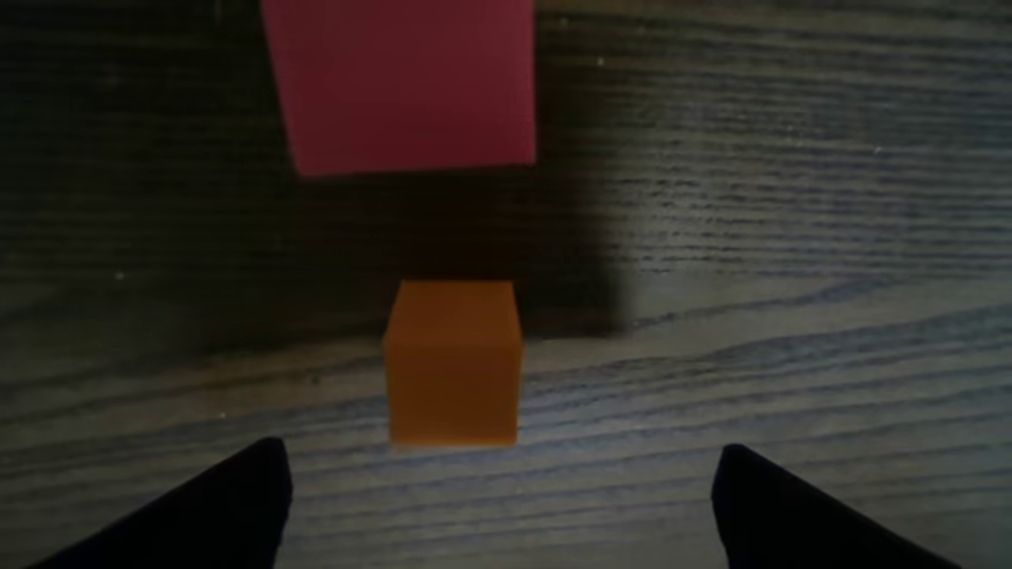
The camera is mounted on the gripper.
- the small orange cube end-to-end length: 1.4 inches.
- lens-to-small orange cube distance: 3.7 inches.
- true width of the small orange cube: 1.0 inches.
